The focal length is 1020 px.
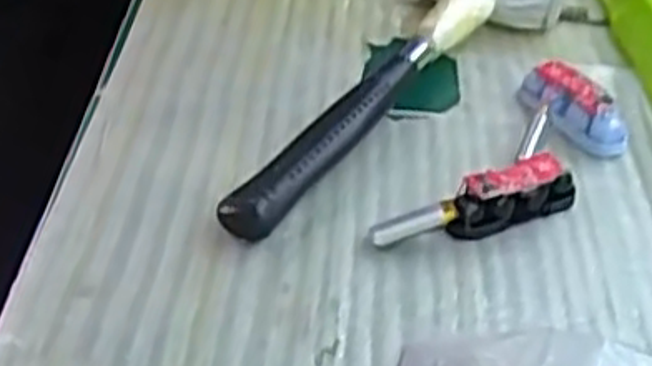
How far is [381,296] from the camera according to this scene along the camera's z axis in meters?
0.371

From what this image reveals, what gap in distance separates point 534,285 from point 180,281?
0.443 feet

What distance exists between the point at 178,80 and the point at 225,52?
37 mm

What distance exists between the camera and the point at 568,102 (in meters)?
0.459

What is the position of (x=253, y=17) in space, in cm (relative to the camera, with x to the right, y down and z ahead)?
(-3.8, -8.6, 53.0)

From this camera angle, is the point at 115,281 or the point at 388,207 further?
the point at 388,207

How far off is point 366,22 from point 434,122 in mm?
101

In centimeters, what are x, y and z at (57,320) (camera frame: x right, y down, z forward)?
(-9.4, 4.8, 35.5)

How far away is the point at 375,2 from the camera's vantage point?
557 millimetres

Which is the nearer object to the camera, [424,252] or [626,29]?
[424,252]

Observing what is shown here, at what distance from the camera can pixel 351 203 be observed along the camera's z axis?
415mm

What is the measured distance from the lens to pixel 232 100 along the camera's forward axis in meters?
0.470

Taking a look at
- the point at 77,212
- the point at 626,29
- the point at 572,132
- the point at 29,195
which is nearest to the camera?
the point at 77,212

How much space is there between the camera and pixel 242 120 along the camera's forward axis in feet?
1.489

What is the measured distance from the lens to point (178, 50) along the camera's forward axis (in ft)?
1.676

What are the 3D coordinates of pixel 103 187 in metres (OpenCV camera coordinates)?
(-0.091, 0.002, 0.416)

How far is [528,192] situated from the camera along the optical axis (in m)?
0.404

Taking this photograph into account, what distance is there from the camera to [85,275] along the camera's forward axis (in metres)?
0.371

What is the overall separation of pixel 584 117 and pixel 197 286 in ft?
0.632

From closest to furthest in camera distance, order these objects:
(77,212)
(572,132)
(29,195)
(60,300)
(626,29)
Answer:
(60,300), (77,212), (572,132), (626,29), (29,195)

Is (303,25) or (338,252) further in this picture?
(303,25)

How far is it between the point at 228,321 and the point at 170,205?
0.067 meters

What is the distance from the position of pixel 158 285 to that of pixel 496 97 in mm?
192
